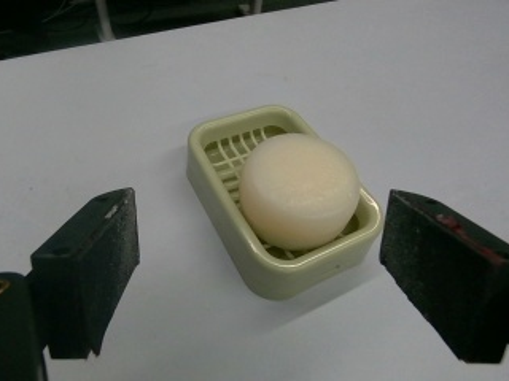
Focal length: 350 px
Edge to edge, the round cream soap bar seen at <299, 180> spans 2.5 in.
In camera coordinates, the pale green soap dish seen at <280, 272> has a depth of 6.8 in.
